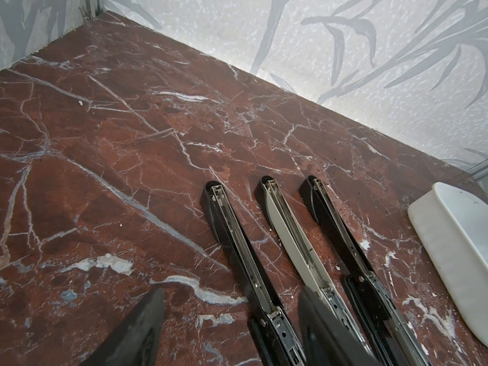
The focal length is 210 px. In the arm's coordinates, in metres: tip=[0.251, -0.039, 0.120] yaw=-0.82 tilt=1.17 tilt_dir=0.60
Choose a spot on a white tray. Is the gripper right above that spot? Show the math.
White tray: pixel (473, 247)
Where the gripper would land: (181, 329)
Error right in the image ≈ 0.384 m
Error up in the image ≈ 0.093 m
Image right, in the arm's axes = (cos(yaw), sin(yaw)) = (cos(-0.82), sin(-0.82)) = (0.682, -0.731)
Image up, in the arm's axes = (-sin(yaw), cos(yaw)) = (0.731, 0.682)
Move = error right · image right + error up · image up = 0.384 · (0.682, -0.731) + 0.093 · (0.731, 0.682) = (0.330, -0.217) m
New position = tip + move = (0.251, -0.039) + (0.330, -0.217) = (0.581, -0.256) m
Distance to move = √(0.330² + (-0.217)²) = 0.395 m
Lined up (within 0.02 m)? 0.395 ≥ 0.02, so no
